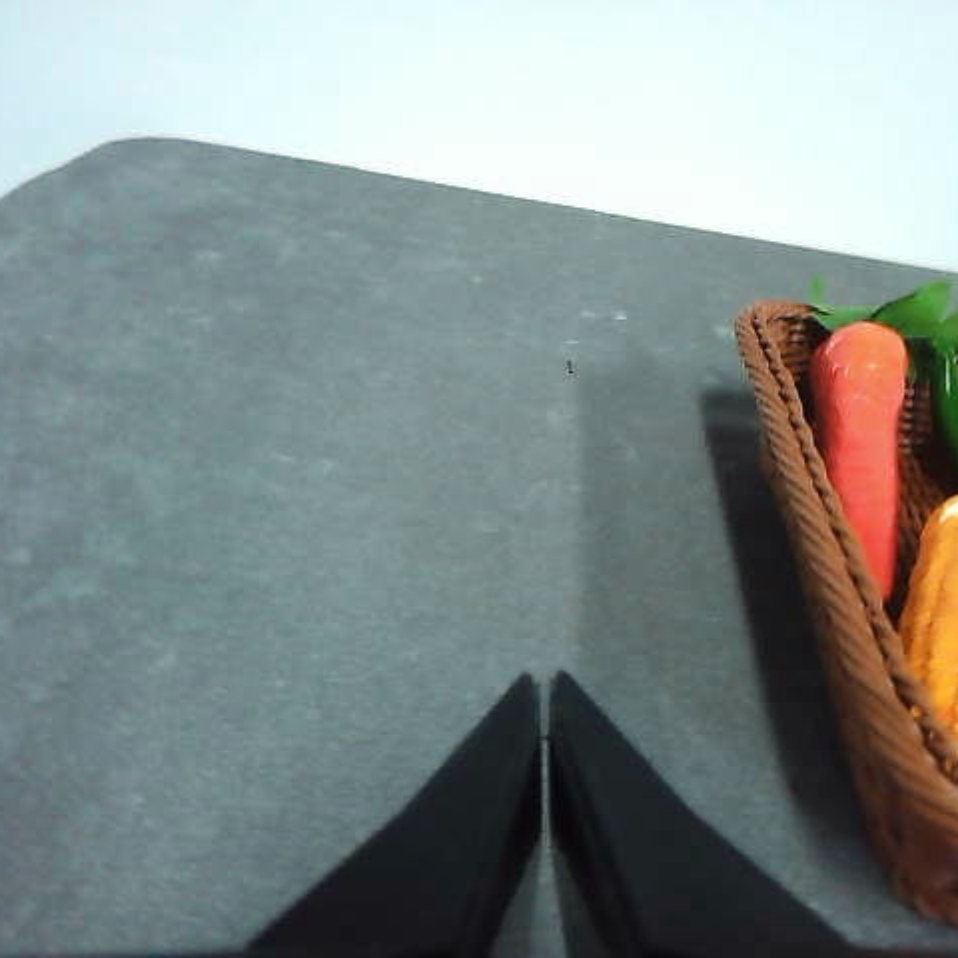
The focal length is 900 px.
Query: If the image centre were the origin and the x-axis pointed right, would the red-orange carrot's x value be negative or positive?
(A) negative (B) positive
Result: (B) positive
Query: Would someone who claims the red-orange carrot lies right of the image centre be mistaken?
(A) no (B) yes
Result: (A) no
